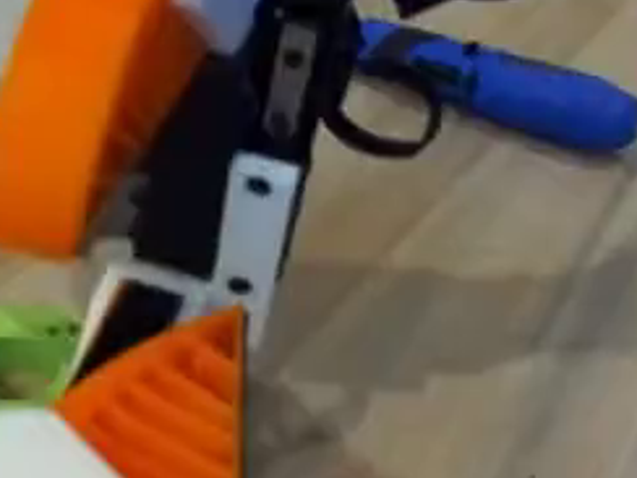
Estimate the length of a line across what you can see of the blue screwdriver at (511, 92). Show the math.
True size ≈ 4.2 cm
Opposite edges: (503, 125), (520, 59)
Size in pixels = √((520 − 503)² + (125 − 59)²) = 68 px
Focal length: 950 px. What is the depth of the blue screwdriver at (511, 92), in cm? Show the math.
Depth = focal length × true size / size in pixels = 950 × 4.2 / 68 = 58.7 cm
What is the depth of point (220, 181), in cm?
24.8
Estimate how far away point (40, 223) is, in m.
0.153
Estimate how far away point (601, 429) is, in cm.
41.2
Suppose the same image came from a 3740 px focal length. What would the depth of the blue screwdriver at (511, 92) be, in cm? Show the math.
Depth = focal length × true size / size in pixels = 3740 × 4.2 / 68 = 231.0 cm
